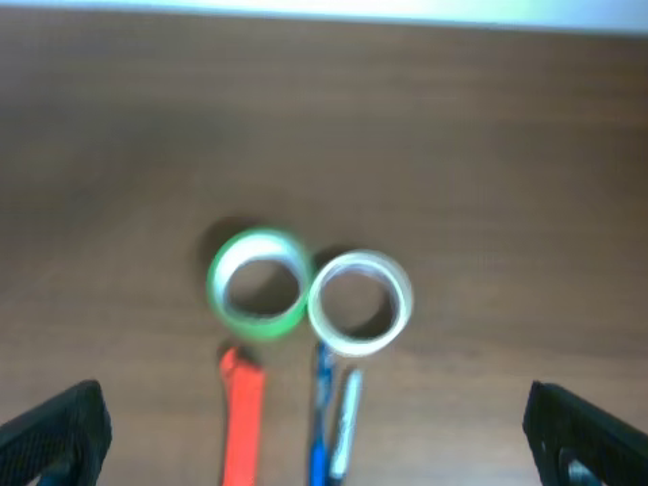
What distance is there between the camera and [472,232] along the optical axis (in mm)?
464

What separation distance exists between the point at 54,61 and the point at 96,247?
0.827ft

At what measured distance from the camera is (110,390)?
391 millimetres

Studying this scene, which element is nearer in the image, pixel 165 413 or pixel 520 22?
pixel 165 413

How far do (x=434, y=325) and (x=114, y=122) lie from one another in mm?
411

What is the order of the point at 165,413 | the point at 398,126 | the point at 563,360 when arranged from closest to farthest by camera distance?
the point at 165,413 → the point at 563,360 → the point at 398,126

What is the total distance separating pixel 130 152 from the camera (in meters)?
0.478

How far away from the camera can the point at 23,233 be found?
0.439m

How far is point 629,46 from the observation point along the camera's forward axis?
1.867ft

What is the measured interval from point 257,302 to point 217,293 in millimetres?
54

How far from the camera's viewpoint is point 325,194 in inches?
18.55

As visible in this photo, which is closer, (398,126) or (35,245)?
(35,245)

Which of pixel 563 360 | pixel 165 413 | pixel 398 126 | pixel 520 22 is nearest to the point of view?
pixel 165 413

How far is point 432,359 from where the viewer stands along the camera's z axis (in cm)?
41.6

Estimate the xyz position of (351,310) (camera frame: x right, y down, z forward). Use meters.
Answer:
(0.026, 0.066, 0.428)

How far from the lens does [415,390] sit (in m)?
0.405

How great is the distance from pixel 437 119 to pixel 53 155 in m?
0.432

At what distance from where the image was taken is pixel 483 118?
516 mm

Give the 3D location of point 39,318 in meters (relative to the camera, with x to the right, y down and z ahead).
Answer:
(-0.269, 0.072, 0.410)

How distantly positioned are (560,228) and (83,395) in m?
0.492

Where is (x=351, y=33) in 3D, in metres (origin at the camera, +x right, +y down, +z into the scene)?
(0.034, -0.266, 0.554)

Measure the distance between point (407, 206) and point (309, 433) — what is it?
0.246 metres
